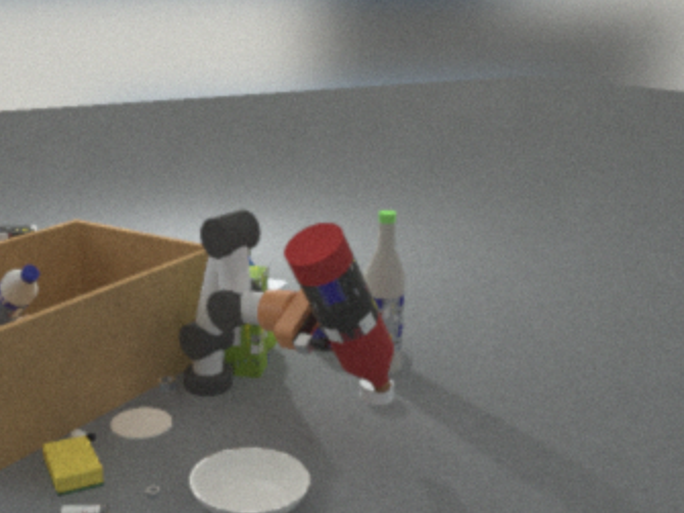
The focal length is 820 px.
What distance separates the bowl near (250,483) from the camera, in centimetres? A rough figure will do. Say it as you would aloud.
One hundred seventeen centimetres
What distance separates the sponge near (72,464) from the camera, in centimetres? A rough figure will do. Say it as you would aloud.
One hundred fifteen centimetres
What distance separates the bottle near (11,297) from the camera, in centimetres? A rough figure will do. Say it as you would aloud.
One hundred thirty-three centimetres
